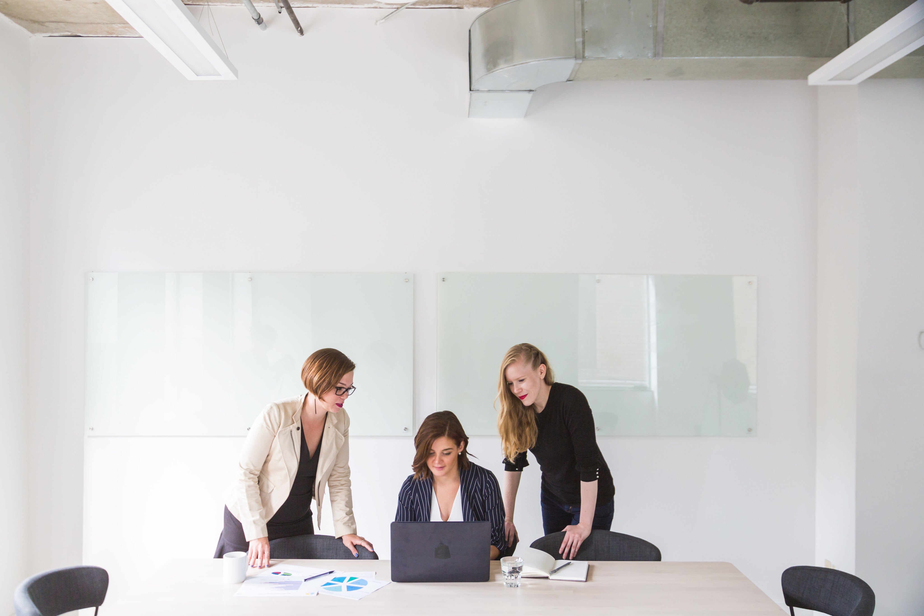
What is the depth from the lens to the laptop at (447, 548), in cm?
220.1
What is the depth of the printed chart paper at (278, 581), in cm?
221.9
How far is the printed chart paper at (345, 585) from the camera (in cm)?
220.5
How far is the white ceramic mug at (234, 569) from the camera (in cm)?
222.1
